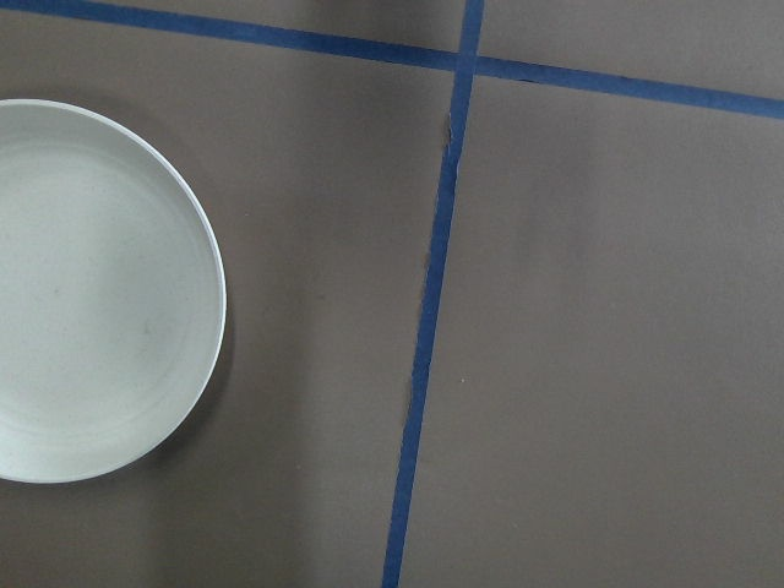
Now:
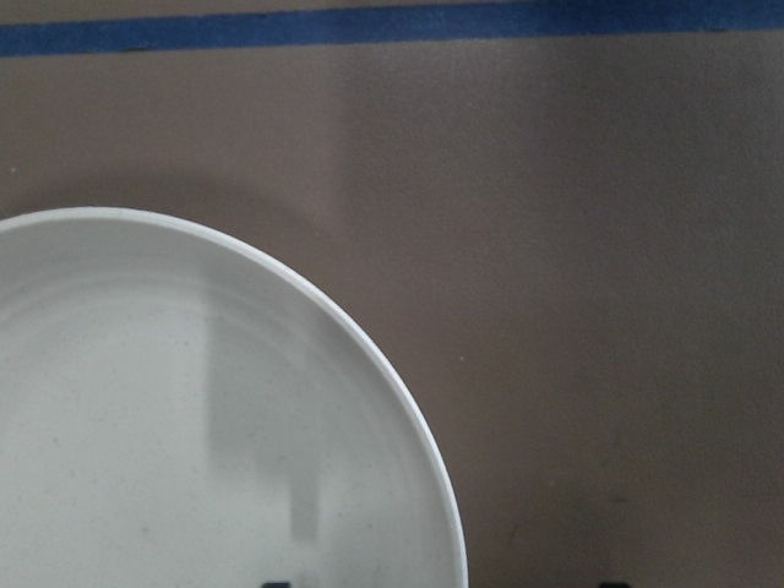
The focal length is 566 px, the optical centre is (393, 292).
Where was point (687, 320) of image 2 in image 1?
[362, 207]
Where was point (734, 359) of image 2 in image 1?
[382, 230]
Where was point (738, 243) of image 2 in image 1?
[389, 171]
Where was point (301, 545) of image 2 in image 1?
[147, 306]
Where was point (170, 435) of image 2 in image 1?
[78, 238]
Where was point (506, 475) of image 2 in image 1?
[264, 280]
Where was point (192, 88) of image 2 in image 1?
[112, 45]
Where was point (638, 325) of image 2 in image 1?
[338, 207]
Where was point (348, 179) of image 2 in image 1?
[195, 109]
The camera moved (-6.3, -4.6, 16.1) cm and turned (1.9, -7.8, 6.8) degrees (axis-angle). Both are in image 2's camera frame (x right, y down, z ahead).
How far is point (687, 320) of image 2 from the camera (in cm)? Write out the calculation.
Match in image 1: (362, 207)
Lens distortion: small
Without the rotation = (362, 207) rotated by (-1.9, 7.8, -6.8) degrees = (430, 226)
Parallax in x = 430 − 687 = -257 px
Pixels from centre = 430 − 393 = 37 px
Depth = (focal length × move right − pixels from centre × move ahead) ÷ parallax = (566 × (-6.3) − 37 × 16.1) ÷ (-257) = (-3565.8 − 595.7) ÷ (-257) = -4161.5 ÷ (-257) = 16.2 cm
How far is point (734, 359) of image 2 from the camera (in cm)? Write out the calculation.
Match in image 1: (382, 230)
Lens distortion: small
Without the rotation = (382, 230) rotated by (-1.9, 7.8, -6.8) degrees = (453, 246)
Parallax in x = 453 − 734 = -281 px
Pixels from centre = 453 − 393 = 60 px
Depth = (focal length × move right − pixels from centre × move ahead) ÷ parallax = (566 × (-6.3) − 60 × 16.1) ÷ (-281) = (-3565.8 − 966) ÷ (-281) = -4531.8 ÷ (-281) = 16.1 cm
